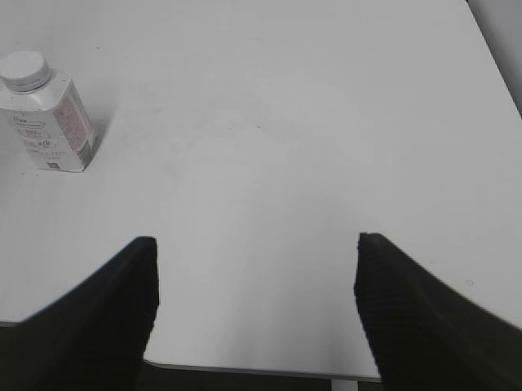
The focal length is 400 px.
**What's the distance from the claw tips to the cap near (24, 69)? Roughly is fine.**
~0.33 m.

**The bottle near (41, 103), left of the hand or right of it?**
Left.

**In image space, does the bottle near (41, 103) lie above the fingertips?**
Yes.

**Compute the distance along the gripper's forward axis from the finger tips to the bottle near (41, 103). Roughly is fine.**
~0.26 m.

